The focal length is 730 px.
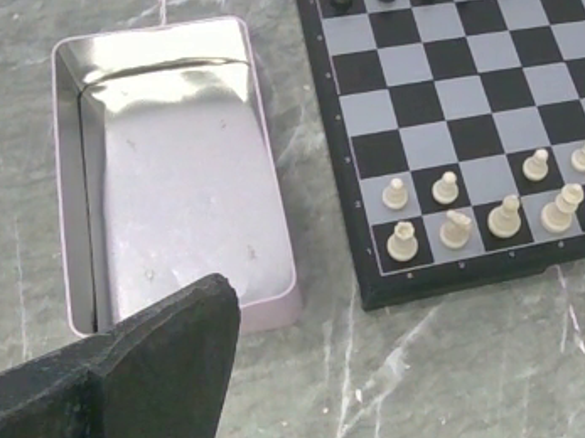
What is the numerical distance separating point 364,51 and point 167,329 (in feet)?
1.324

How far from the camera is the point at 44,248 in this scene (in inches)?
18.45

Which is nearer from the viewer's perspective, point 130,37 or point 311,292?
point 311,292

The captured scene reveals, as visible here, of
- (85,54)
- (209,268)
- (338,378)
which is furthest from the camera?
(85,54)

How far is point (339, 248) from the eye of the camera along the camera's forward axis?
45.3 centimetres

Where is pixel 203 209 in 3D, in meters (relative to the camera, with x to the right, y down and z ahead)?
(-0.052, -0.006, 0.470)

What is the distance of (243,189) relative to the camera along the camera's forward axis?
47.4 cm

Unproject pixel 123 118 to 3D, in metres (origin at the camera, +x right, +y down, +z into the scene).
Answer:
(-0.105, -0.065, 0.502)

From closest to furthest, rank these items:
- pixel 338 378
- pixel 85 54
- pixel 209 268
pixel 338 378
pixel 209 268
pixel 85 54

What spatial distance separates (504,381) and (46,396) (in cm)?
36.0

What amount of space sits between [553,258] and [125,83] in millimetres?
299

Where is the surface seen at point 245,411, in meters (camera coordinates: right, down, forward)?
(-0.024, 0.106, 0.417)

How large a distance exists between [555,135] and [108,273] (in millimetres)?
289

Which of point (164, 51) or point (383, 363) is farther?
point (164, 51)

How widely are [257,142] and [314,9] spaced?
106mm

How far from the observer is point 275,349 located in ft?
1.412

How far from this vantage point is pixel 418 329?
42.8 centimetres

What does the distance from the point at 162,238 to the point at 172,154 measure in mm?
59

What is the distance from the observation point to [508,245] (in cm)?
42.7

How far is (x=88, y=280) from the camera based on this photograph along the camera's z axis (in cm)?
44.6

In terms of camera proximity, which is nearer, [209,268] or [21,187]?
[209,268]

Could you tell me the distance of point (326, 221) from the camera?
46.2 cm

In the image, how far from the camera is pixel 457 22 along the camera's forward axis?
0.500m
